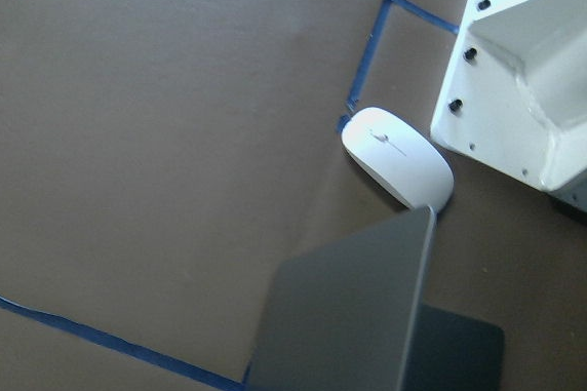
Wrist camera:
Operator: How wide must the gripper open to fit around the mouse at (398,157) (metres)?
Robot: Best guess: 0.059 m.
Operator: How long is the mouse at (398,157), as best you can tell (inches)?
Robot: 4.4 in or so.
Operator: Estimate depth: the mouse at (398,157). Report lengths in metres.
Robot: Around 0.408 m.
